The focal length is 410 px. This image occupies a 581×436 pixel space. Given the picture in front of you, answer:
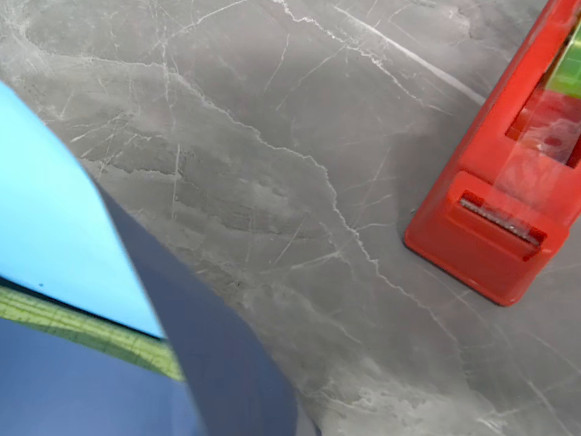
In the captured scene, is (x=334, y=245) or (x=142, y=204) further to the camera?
(x=142, y=204)

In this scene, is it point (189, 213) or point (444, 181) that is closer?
point (444, 181)

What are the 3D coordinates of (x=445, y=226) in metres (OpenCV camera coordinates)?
(0.068, 0.004, 0.188)

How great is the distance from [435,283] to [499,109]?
0.086 meters

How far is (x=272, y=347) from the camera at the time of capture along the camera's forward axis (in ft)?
0.738

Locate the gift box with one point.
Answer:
(57, 316)

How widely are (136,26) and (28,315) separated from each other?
0.887 feet

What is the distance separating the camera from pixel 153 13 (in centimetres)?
31.9

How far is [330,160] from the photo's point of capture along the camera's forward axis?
0.257 metres

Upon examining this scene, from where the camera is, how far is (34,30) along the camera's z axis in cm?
33.5

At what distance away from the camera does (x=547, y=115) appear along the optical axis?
19.1cm

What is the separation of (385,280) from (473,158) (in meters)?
0.074

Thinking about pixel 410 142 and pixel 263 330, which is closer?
pixel 263 330

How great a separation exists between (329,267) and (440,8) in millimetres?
175

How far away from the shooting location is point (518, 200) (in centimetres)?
16.7

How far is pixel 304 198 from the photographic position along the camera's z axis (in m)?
0.251

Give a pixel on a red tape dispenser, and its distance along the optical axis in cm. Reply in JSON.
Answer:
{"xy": [574, 100], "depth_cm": 18.8}

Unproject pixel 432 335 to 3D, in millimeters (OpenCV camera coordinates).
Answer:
(73, 58, 217)

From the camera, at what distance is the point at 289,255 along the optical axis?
9.50 inches
